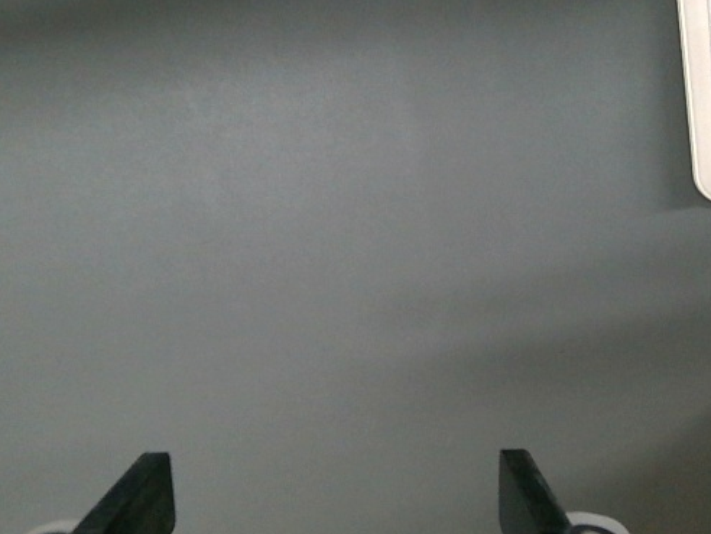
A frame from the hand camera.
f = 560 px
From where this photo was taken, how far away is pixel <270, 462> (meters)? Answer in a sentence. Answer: Pixel <270, 462> sits 0.602 m from the camera.
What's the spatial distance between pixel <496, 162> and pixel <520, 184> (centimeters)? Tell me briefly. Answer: Straight-line distance, pixel <496, 162> to pixel <520, 184>: 3.2 cm.
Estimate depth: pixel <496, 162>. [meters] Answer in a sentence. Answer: Looking through the camera, pixel <496, 162> is about 0.535 m away.
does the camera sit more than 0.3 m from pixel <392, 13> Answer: yes
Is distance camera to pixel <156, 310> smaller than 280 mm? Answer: no
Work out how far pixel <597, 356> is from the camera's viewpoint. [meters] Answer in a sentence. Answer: Along the camera's viewing axis, pixel <597, 356> is 0.557 m out.
